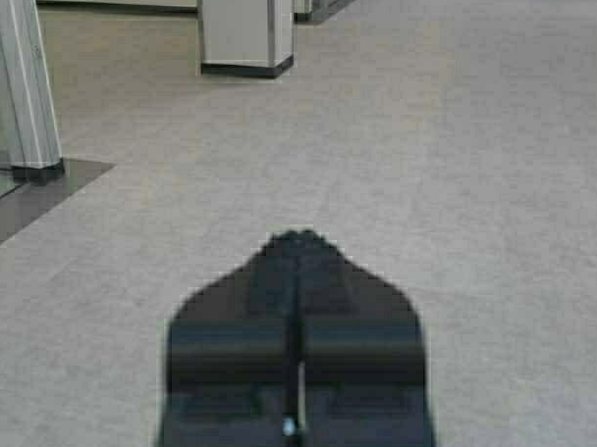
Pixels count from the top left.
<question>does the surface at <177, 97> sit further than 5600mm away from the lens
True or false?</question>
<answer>False</answer>
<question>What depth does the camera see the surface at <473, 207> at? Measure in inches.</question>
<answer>94.5in</answer>
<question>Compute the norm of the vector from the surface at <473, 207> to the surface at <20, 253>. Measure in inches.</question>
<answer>63.7in</answer>
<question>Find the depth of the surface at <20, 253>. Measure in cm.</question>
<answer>209.6cm</answer>
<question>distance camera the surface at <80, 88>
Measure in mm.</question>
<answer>4005mm</answer>
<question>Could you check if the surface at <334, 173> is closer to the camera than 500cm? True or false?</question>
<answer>True</answer>
